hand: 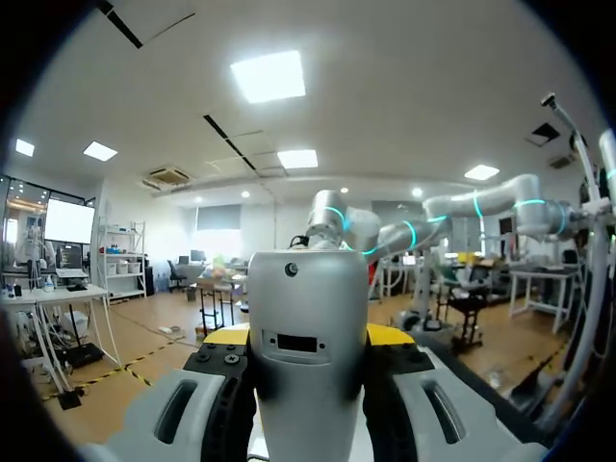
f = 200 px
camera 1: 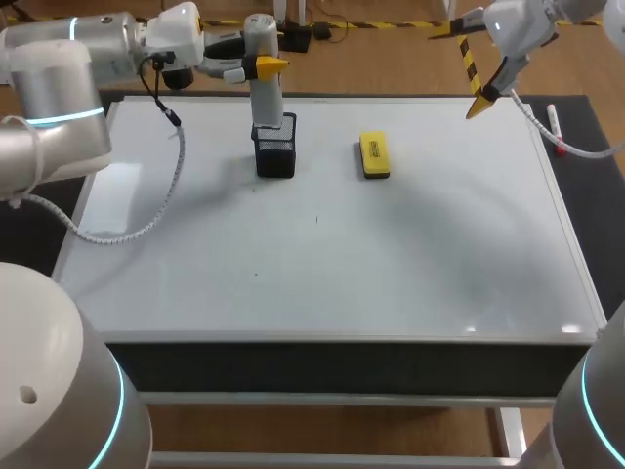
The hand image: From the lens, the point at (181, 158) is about 9 ft away.
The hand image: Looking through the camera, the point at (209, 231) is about 17 ft away.
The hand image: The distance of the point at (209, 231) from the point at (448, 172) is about 20 ft.
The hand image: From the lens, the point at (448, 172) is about 11 ft away.
